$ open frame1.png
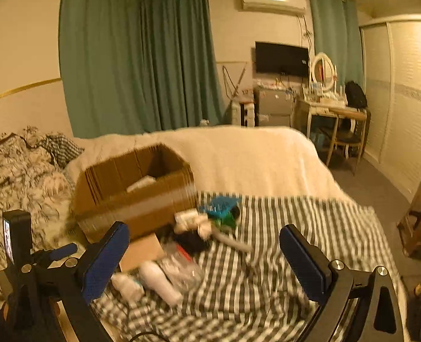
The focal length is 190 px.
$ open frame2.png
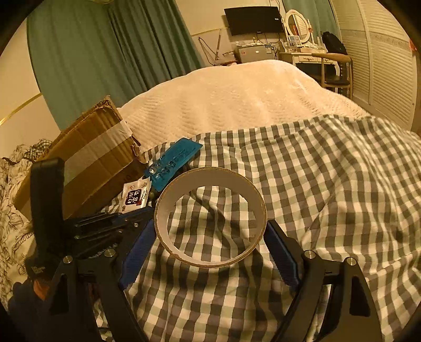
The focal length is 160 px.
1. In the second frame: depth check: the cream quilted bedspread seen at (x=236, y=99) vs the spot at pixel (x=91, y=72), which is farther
The spot at pixel (x=91, y=72)
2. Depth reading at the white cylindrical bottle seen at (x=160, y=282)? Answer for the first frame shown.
10.9 in
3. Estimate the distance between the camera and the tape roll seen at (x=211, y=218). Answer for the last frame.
6.7 in
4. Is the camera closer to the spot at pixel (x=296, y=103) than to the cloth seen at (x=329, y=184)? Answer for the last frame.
No
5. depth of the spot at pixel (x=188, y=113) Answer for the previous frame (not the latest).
99.0 in
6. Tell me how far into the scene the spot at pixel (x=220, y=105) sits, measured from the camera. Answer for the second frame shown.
13.1 in
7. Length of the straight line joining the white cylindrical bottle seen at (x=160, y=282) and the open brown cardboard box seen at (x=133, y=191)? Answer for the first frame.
6.9 in
